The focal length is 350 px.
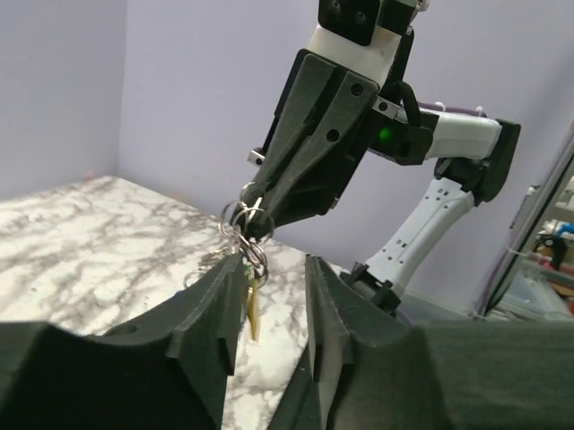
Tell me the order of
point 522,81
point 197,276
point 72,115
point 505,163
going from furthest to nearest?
point 72,115, point 522,81, point 505,163, point 197,276

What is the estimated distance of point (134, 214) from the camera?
840 millimetres

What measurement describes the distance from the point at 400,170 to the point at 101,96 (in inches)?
30.24

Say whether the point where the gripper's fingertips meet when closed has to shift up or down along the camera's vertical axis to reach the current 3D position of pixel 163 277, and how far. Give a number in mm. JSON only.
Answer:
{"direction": "down", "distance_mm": 89}

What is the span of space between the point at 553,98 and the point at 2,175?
1121mm

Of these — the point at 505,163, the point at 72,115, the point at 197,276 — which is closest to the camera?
the point at 197,276

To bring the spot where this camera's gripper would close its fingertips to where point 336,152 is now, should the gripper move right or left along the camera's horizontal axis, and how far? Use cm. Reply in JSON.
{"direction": "right", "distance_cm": 3.9}

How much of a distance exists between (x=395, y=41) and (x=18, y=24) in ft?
2.521

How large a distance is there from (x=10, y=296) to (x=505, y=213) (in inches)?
36.06

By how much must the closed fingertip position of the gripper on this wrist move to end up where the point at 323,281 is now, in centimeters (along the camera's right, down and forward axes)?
(1.8, 0.3, -2.8)

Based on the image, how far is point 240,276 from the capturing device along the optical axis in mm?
148

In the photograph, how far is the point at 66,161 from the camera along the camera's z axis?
2.858ft

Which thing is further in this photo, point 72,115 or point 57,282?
point 72,115

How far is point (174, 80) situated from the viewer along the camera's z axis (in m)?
0.901

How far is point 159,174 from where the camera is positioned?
1002 millimetres

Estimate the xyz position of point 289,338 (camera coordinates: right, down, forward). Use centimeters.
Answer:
(-0.1, 20.1, 59.5)

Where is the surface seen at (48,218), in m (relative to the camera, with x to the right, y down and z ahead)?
(-0.510, -0.003, 0.736)

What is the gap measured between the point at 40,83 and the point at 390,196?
2.636ft

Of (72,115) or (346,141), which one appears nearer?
(346,141)

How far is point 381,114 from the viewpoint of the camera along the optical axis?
0.241 metres

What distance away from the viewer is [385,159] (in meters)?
0.793

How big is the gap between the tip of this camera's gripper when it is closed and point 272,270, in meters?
0.628

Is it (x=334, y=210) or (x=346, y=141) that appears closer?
(x=346, y=141)

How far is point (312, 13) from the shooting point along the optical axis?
29.45 inches

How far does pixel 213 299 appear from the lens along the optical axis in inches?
4.05

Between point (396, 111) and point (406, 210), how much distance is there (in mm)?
613

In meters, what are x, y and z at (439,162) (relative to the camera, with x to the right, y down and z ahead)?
(0.240, -0.091, 0.561)
